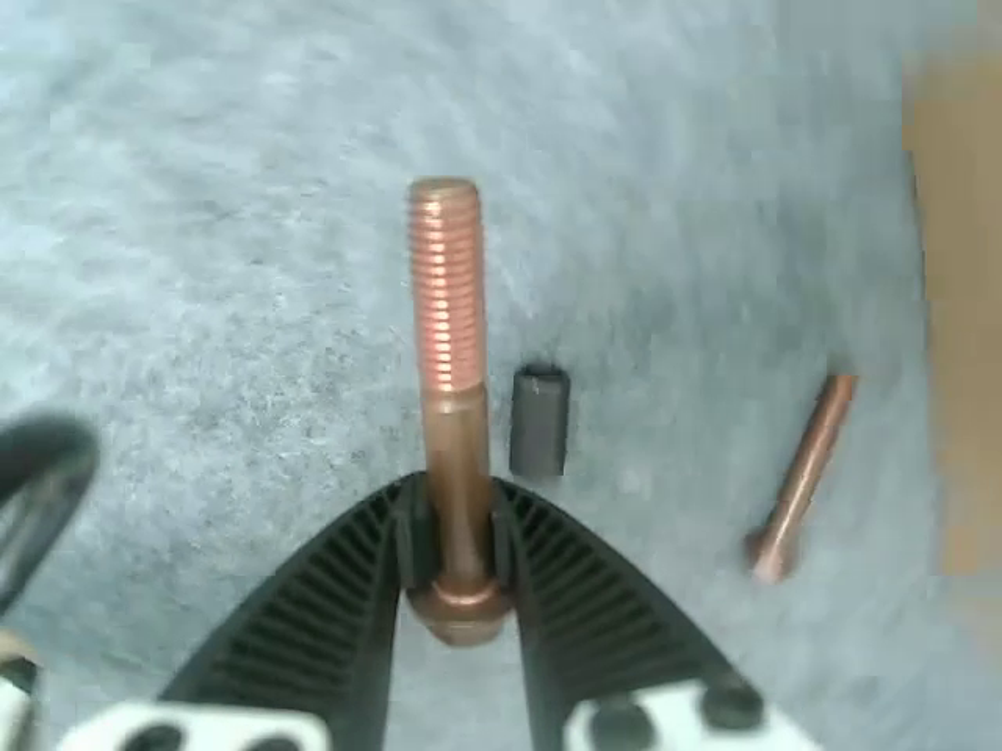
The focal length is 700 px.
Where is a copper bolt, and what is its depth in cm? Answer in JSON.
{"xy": [771, 546], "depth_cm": 25.0}
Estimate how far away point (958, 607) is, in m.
0.291
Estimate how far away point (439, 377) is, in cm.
11.4
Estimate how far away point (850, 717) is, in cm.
30.6
